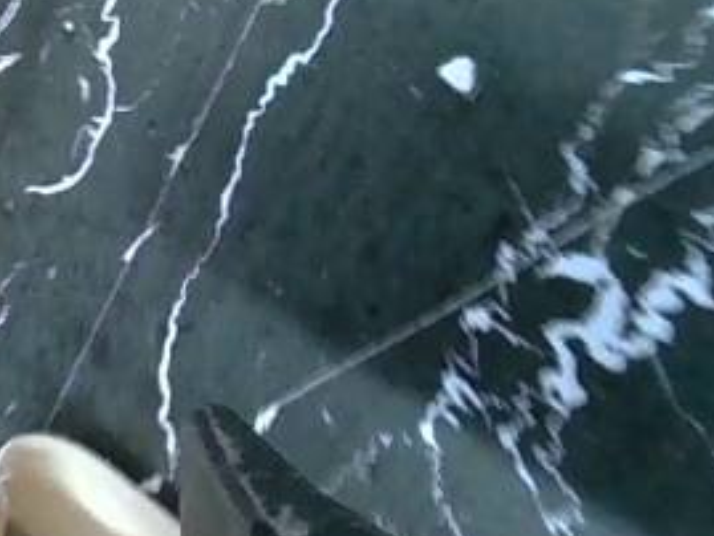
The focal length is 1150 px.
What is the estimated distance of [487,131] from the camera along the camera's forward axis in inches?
5.96

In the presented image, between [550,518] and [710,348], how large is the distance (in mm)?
32

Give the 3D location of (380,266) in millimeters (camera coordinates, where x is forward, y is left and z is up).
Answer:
(163, -3, 0)

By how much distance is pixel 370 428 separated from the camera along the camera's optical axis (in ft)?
0.56

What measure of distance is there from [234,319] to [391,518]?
0.04 meters

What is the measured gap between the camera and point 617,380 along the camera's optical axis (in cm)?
15.4

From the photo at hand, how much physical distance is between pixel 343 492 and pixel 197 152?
0.182 feet

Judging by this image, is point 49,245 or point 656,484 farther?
point 49,245

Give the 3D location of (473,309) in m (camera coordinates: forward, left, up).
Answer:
(0.159, -0.014, -0.005)

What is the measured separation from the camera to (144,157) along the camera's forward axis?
0.17 metres

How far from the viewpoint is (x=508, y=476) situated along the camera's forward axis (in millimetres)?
164

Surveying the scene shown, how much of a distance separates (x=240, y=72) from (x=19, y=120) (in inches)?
1.67

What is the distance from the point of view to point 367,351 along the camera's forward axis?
0.551 ft

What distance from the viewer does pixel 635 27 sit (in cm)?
14.1

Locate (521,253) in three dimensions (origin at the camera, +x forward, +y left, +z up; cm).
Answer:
(15.4, -2.0, 0.2)

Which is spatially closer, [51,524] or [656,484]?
[656,484]

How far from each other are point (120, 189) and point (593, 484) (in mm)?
80

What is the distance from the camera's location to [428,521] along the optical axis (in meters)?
0.17

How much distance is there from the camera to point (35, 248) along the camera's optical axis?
188mm
